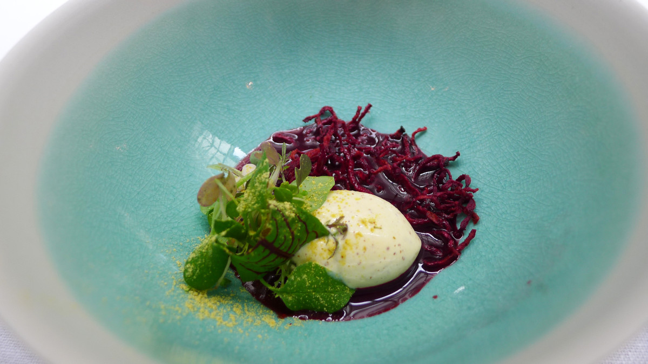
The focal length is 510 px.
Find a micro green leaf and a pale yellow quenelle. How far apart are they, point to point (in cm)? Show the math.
Micro green leaf: pixel (279, 236), depth ≈ 18.9 cm
Pale yellow quenelle: pixel (363, 241), depth ≈ 20.7 cm
Gap across the image ≈ 3.3 cm
Depth gap = 20.7 - 18.9 = 1.8 cm
Straight-line distance = sqrt(gap across the image^2 + depth gap^2) = sqrt(3.3^2 + 1.8^2) = 3.8 cm
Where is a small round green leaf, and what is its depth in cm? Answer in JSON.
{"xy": [205, 266], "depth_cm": 19.3}
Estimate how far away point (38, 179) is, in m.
0.195
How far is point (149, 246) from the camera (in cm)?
21.7
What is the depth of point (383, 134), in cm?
28.5
